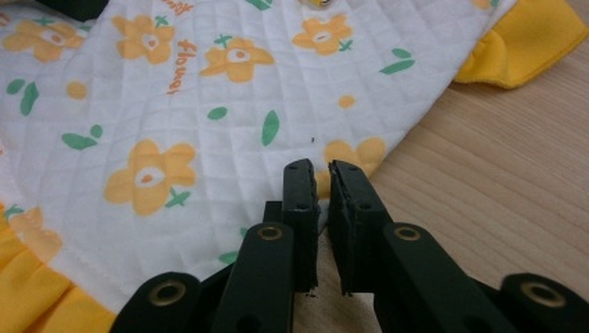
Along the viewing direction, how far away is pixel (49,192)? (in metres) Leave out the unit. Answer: 0.099
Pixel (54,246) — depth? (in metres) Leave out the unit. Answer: 0.082
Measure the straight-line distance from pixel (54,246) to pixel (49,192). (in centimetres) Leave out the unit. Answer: 2.6
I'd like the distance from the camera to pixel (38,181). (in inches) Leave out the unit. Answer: 4.2
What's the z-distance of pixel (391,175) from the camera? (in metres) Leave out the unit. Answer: 0.118
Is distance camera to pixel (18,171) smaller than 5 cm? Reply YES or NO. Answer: NO
